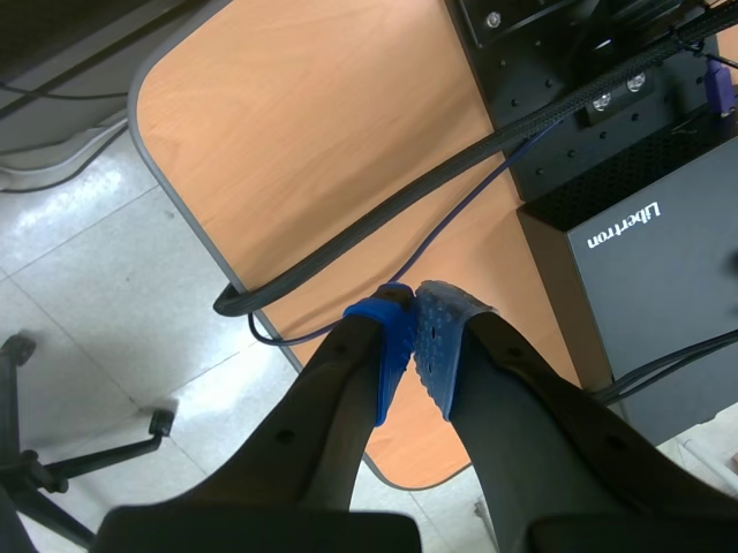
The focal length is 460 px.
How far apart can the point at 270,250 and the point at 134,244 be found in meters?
0.782

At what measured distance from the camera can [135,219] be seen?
38.59 inches

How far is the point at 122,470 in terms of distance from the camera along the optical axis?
1.201 metres

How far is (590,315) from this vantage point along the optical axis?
350mm

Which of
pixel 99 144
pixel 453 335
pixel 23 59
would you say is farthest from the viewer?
pixel 99 144

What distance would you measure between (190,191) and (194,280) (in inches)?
30.51

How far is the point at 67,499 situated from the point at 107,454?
0.841 feet

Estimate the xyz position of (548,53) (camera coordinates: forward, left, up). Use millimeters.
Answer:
(339, -132, 175)

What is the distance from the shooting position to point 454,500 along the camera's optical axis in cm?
149.2

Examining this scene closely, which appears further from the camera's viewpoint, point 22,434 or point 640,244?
point 22,434

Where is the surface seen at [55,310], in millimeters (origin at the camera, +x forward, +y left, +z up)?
(1018, 718, -58)

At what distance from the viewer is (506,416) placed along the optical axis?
8.6cm

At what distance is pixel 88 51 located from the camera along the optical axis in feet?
1.538

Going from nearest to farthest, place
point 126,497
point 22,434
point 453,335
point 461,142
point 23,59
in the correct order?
point 453,335
point 461,142
point 23,59
point 22,434
point 126,497

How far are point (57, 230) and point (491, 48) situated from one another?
0.985 meters

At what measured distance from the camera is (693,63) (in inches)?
14.22

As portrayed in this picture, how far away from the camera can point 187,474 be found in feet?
4.103

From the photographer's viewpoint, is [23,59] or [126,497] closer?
[23,59]

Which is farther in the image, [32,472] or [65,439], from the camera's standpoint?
[65,439]

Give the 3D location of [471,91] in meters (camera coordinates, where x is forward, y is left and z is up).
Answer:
(0.346, -0.075, 0.149)

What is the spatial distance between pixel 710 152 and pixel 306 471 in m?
0.376

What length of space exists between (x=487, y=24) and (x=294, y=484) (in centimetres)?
34.1

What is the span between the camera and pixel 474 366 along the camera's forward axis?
0.098 metres
